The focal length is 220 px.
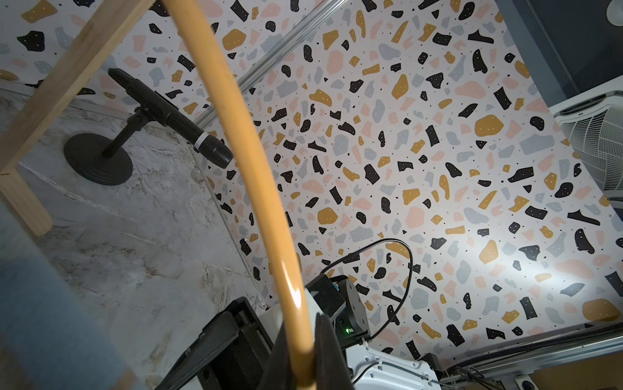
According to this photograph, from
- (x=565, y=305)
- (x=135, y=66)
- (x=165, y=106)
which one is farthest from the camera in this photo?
(x=565, y=305)

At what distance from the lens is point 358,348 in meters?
0.322

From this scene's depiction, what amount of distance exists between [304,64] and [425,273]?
68.5cm

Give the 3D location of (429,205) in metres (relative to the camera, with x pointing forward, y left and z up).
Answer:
(0.620, -0.345, -0.007)

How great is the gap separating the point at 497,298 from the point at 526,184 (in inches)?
11.44

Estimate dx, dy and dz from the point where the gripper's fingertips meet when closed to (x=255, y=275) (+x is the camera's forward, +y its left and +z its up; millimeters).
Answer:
(690, 188, -193)

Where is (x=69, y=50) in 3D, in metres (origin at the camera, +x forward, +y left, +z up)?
(0.244, 0.266, 0.160)

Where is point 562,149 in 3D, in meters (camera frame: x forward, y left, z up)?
(0.532, -0.622, 0.124)

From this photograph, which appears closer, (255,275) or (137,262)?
(137,262)

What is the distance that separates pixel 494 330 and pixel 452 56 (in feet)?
2.301

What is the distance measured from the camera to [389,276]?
26.34 inches

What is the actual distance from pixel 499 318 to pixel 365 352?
51.9cm

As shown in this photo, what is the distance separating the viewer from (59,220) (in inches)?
14.20

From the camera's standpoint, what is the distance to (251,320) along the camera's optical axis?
205 mm

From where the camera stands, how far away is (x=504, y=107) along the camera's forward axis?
1.824ft

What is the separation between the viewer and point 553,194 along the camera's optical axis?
0.541 metres

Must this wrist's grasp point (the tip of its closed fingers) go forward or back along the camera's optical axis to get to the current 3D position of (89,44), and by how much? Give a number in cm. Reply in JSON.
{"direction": "forward", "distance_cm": 14.5}

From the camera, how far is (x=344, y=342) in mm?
241

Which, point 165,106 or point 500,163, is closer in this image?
point 165,106

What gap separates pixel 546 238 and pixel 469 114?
1.147ft

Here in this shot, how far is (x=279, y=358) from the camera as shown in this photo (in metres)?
0.069

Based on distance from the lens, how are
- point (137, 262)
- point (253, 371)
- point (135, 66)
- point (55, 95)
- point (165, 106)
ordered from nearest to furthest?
point (253, 371) < point (55, 95) < point (165, 106) < point (137, 262) < point (135, 66)

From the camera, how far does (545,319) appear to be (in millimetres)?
562

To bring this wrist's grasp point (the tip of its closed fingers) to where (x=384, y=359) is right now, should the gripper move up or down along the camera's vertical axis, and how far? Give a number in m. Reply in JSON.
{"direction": "down", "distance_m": 0.175}

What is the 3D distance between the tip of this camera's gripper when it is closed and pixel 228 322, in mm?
121

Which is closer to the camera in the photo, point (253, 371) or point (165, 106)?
point (253, 371)

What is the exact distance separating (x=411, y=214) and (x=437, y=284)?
0.204 m
